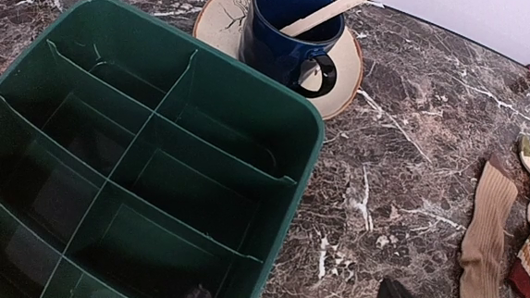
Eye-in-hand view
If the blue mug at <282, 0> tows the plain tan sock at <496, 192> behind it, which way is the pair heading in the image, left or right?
left
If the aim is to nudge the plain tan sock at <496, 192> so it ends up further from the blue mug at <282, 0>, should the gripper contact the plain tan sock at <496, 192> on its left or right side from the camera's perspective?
left
